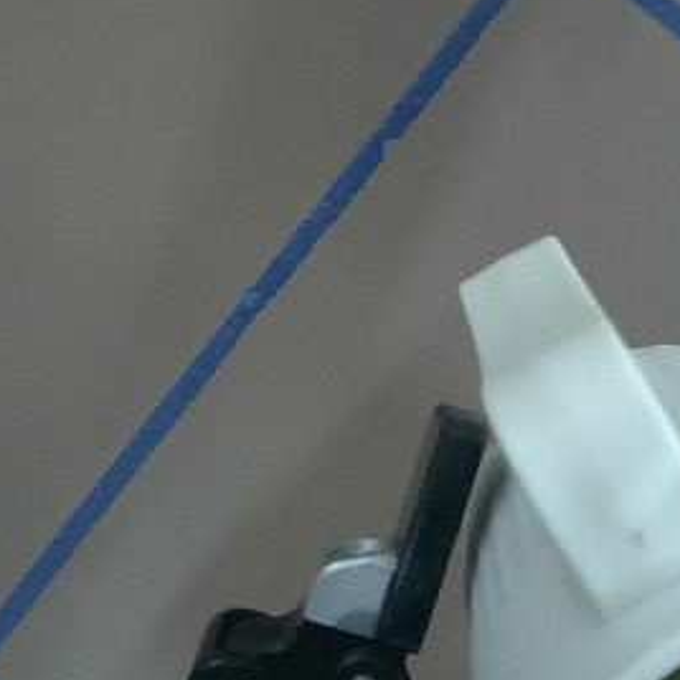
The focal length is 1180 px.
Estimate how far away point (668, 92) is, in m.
0.448
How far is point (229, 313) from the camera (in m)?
0.465
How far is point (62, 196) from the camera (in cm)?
45.2
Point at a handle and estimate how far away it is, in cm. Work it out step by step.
Pixel: (625, 501)
Endpoints: (513, 468), (650, 386)
Apparent span = sqrt((650 - 513)^2 + (468 - 386)^2) = 160 px
Real span: about 2.2 cm
Distance = focal length * real span / apparent span = 1180 * 2.2 / 160 = 16.2 cm
